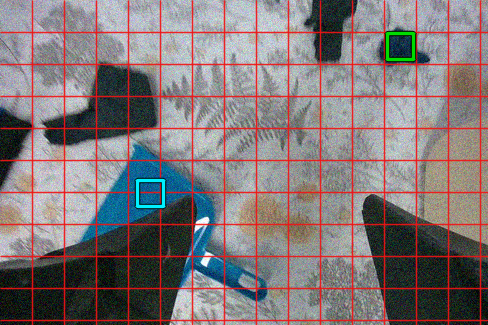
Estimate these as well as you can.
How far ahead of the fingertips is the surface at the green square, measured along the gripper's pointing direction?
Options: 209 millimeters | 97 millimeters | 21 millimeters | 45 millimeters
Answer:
209 millimeters
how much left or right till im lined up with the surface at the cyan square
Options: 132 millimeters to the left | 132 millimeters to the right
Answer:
132 millimeters to the left
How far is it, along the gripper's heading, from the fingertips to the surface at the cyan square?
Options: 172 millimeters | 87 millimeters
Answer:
87 millimeters
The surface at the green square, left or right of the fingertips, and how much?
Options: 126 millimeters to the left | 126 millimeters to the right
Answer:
126 millimeters to the right
